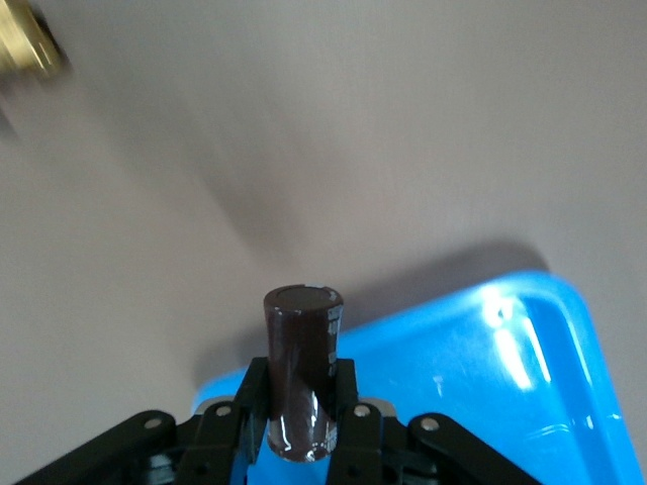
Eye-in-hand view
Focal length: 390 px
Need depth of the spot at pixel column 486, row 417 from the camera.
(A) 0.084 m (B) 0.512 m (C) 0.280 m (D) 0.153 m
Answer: (C)
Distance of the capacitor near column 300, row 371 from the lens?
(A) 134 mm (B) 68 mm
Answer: (A)
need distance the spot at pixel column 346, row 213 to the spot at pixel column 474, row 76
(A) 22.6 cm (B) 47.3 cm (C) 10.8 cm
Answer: (C)
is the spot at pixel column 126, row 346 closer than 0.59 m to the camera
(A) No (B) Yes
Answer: (B)
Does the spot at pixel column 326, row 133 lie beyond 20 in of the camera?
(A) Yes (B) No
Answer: (B)
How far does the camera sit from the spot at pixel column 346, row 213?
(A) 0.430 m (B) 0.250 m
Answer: (B)
